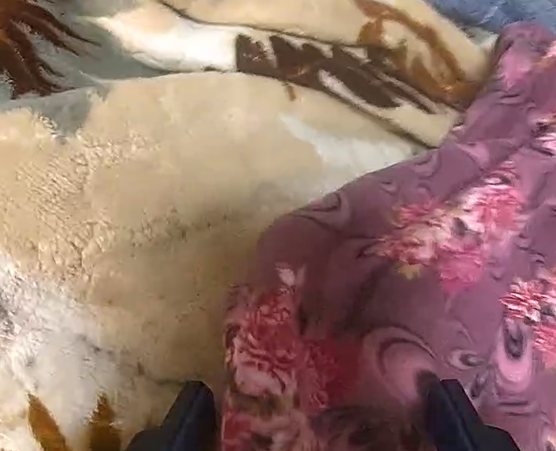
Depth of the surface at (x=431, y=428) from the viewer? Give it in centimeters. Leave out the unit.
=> 9.6
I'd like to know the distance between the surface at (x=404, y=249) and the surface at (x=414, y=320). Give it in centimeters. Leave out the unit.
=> 2.0
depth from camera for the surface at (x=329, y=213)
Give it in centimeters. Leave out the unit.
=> 11.9
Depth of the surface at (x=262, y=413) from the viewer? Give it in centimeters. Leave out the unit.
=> 10.0
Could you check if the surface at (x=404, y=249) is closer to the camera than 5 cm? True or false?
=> False.
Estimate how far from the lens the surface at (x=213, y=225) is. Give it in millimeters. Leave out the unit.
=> 135
